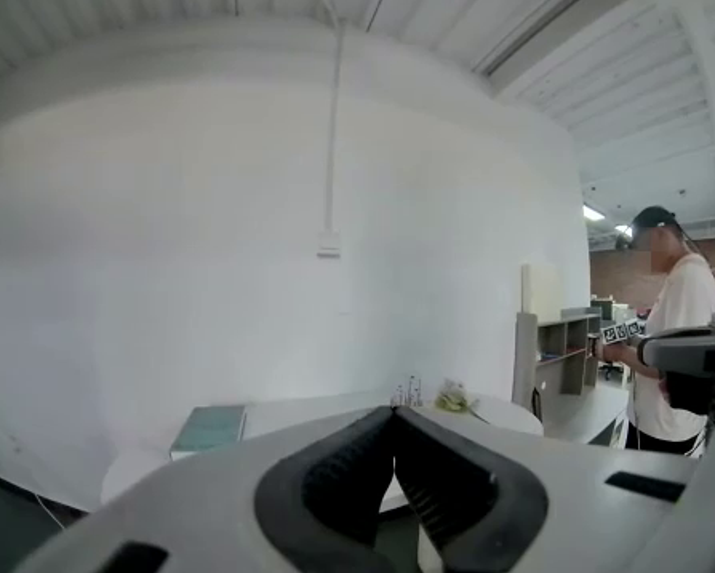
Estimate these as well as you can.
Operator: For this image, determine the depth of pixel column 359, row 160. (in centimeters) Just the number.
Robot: 94.0
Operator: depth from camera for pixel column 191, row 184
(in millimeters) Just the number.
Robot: 781
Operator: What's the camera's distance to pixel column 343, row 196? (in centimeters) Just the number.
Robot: 91.9
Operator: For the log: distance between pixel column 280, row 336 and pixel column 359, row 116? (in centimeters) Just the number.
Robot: 97.2
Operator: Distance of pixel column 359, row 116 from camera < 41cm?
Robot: no
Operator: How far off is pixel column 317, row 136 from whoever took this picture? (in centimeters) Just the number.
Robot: 90.0
